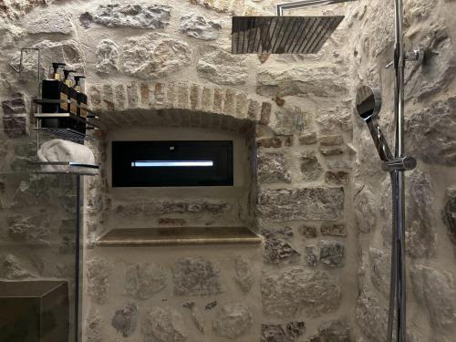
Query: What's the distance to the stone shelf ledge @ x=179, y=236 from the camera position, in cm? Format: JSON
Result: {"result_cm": 184.8}
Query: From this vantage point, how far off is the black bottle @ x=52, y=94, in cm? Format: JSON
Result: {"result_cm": 156.0}
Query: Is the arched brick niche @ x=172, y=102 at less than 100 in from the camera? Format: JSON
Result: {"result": true}
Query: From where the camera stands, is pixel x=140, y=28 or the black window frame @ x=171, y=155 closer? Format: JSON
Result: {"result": "pixel x=140, y=28"}
